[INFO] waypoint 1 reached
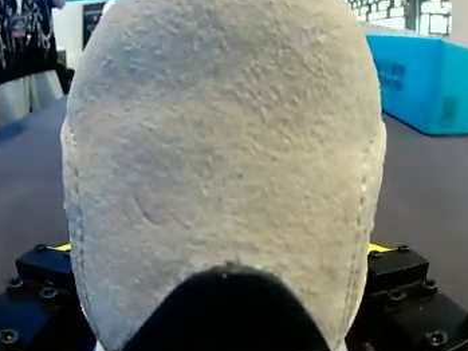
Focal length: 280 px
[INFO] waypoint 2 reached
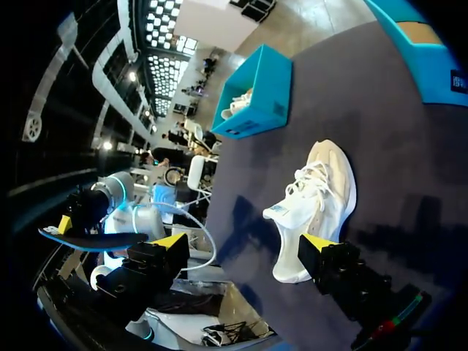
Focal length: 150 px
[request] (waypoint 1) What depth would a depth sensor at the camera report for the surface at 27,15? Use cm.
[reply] 97cm.
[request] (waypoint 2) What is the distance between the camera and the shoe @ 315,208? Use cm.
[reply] That's 21cm.
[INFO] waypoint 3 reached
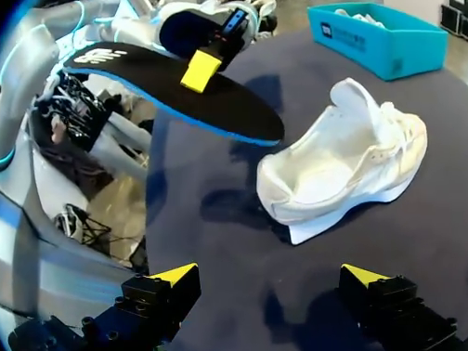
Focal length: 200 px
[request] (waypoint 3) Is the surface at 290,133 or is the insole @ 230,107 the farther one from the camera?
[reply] The surface at 290,133, it's more distant.
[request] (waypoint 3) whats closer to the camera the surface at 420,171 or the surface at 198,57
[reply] The surface at 198,57 is closer to the camera.
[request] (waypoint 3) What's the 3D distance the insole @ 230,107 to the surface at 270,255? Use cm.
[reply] About 20cm, straight-line.
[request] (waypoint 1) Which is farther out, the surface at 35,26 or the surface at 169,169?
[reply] The surface at 35,26 is farther.
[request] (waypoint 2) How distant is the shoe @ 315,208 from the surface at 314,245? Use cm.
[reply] Roughly 15cm in a straight line.
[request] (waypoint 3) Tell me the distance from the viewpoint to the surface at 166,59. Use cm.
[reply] Depth: 16cm.
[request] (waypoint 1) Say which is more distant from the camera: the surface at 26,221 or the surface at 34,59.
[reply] The surface at 34,59 is more distant.
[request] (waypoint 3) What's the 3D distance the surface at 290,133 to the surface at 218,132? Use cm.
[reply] Roughly 24cm.
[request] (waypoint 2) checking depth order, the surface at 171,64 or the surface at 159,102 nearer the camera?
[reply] That's the surface at 171,64.
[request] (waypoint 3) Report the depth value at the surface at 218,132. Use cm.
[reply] 15cm.
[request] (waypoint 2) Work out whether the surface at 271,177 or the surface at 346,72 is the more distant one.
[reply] The surface at 271,177 is further.
